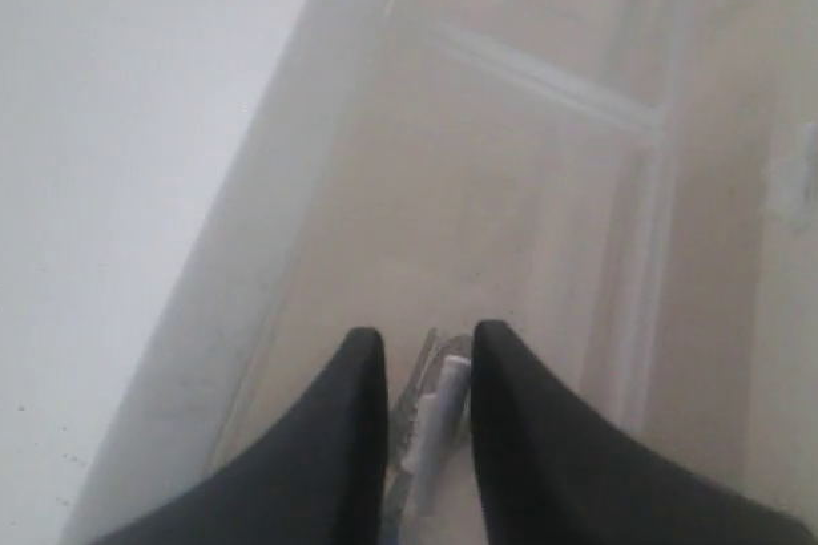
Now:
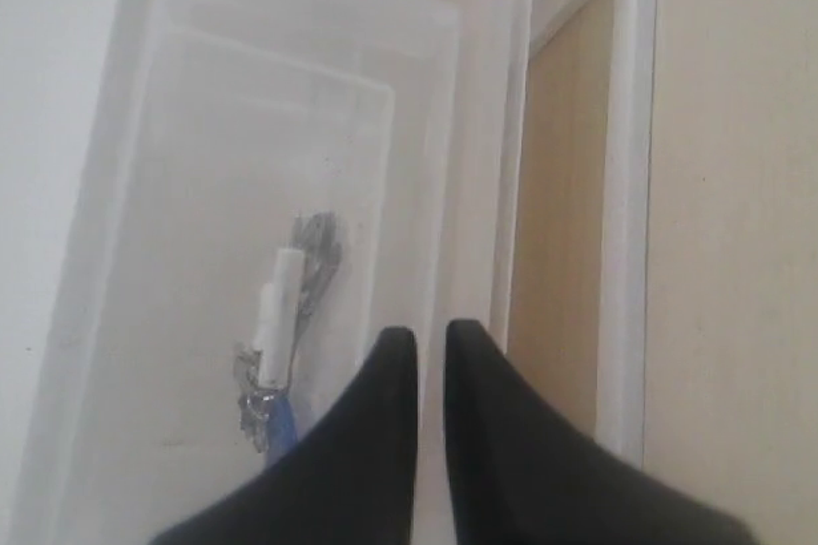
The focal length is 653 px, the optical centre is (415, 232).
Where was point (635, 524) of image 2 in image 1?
on the gripper
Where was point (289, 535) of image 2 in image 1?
on the gripper
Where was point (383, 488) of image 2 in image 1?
on the gripper
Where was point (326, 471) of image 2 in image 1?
on the gripper
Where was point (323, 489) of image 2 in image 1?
on the gripper
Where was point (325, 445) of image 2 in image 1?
on the gripper
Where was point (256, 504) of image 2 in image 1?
on the gripper
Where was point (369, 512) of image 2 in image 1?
on the gripper
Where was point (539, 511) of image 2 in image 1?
on the gripper
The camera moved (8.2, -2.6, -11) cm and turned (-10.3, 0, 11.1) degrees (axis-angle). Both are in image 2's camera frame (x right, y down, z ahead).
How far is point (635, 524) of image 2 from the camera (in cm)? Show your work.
In image 1: it moves with the camera, so can't triangulate
Depth by eye ≈ 5.7 cm
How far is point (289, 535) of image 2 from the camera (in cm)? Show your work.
In image 1: it moves with the camera, so can't triangulate
Depth by eye ≈ 5.5 cm
